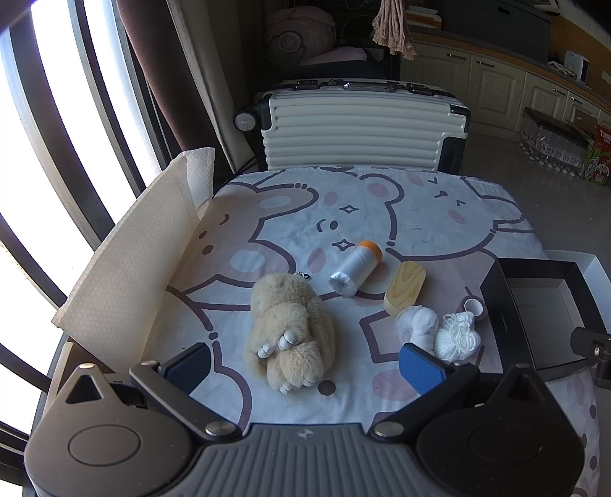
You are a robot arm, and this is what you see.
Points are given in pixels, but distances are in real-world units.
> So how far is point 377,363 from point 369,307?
3.4 inches.
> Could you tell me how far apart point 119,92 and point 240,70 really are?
14.9 inches.
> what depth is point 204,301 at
17.3 inches.
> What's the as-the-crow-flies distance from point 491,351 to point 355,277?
8.9 inches.
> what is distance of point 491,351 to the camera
13.0 inches.
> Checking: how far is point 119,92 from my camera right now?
16.3 inches.
